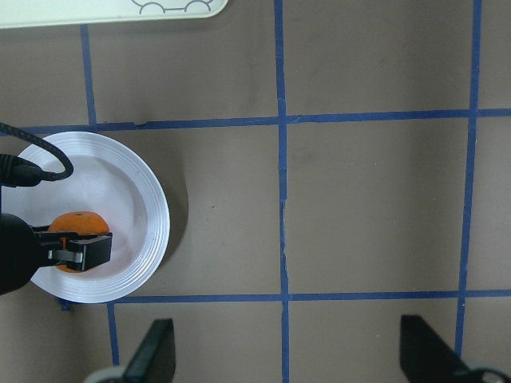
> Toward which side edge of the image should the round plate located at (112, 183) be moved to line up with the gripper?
Right
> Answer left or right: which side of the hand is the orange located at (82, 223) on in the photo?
Left
